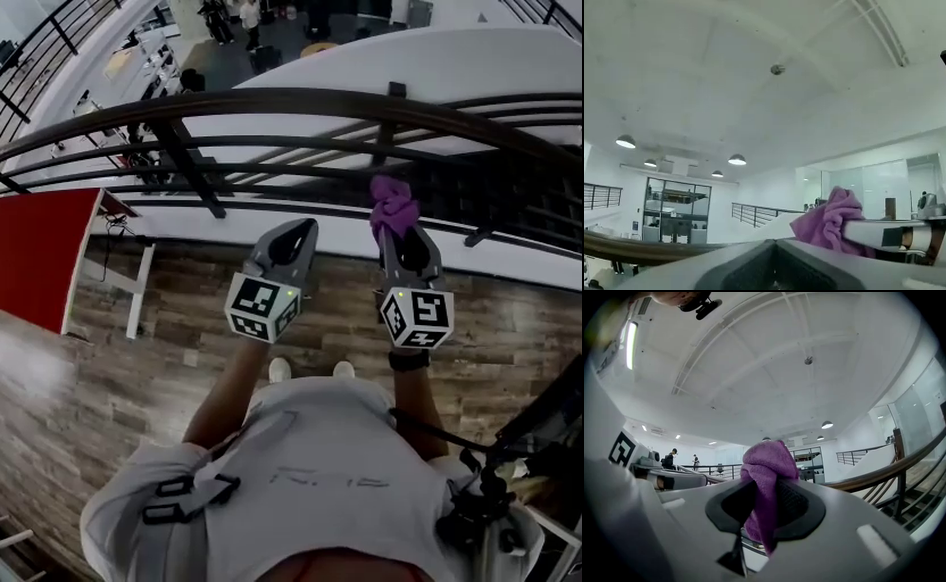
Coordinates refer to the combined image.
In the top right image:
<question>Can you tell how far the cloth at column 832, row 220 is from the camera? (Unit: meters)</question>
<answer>0.15 meters</answer>
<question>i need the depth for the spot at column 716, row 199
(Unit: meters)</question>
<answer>7.45 meters</answer>
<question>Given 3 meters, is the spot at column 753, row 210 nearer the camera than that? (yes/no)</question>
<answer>no</answer>
